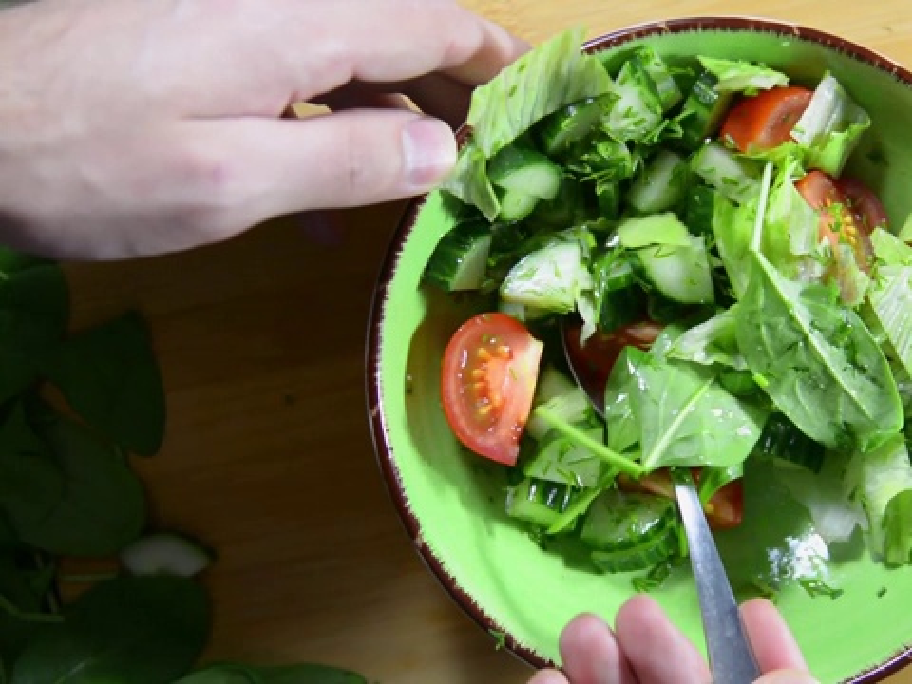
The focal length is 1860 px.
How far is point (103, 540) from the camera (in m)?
0.587
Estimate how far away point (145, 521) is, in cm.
59.4
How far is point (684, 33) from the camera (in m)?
0.539
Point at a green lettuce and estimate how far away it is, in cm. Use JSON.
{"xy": [521, 109], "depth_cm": 53.0}
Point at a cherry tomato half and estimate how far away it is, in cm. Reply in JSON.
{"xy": [491, 384], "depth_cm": 54.8}
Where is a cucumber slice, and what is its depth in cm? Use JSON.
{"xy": [626, 519], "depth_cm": 55.6}
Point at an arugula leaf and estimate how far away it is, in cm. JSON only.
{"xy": [817, 361], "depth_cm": 53.5}
